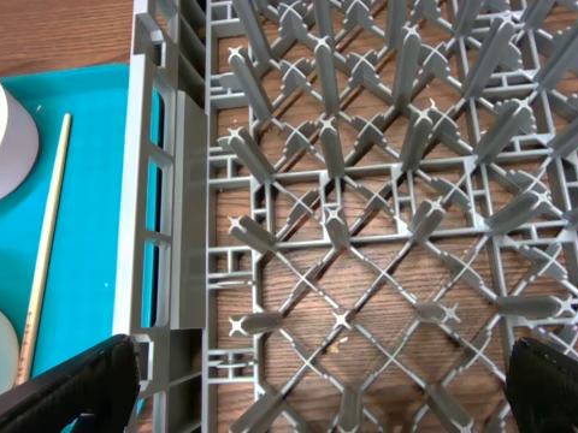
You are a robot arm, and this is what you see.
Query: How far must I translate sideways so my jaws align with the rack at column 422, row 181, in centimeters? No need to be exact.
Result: 7cm to the right.
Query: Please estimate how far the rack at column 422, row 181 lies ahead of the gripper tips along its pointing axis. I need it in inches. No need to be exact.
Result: 8in.
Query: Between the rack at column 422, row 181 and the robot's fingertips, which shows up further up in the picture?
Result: The rack at column 422, row 181.
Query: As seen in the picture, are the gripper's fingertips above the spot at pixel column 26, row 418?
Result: Yes.
